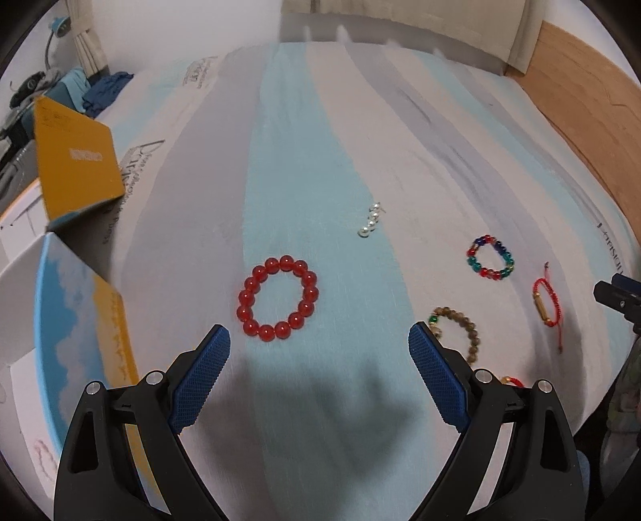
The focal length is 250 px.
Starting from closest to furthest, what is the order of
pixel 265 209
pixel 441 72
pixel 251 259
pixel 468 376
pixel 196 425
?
pixel 468 376 < pixel 196 425 < pixel 251 259 < pixel 265 209 < pixel 441 72

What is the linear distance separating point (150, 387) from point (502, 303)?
0.977 feet

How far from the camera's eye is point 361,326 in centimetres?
20.1

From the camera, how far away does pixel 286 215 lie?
25.8 cm

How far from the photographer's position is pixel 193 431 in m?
0.147

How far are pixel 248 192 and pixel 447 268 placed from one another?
23.9cm

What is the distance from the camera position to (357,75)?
0.540m

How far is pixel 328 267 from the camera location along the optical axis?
0.745 feet

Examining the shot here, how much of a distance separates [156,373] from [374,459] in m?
0.172

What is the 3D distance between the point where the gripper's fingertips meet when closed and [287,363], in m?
0.074

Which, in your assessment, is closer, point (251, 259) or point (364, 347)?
point (364, 347)

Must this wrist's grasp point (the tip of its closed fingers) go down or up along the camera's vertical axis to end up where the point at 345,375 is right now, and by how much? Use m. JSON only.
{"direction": "down", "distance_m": 0.054}

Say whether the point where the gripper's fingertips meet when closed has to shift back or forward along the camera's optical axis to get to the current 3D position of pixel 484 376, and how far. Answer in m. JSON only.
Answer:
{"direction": "back", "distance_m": 0.065}

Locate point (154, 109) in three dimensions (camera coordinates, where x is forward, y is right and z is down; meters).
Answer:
(0.459, -0.447, -0.418)

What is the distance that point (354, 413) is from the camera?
0.165m

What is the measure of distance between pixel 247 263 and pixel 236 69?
0.710 meters

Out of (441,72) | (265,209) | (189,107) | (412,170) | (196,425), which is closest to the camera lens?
(196,425)

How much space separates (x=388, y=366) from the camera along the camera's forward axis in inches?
7.25

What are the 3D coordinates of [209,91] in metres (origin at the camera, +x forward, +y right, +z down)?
(0.492, -0.291, -0.460)

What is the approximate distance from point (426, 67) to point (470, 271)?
34.54 inches

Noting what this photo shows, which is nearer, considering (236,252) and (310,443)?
(310,443)

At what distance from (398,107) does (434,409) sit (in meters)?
0.550

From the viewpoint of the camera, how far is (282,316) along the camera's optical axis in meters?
0.203

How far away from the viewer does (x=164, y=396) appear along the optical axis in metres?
0.061

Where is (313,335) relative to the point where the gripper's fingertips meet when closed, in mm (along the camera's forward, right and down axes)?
(66, -4, 24)

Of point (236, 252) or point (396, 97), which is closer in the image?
point (236, 252)

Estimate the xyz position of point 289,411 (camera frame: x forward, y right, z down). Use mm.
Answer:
(165, -22, 114)
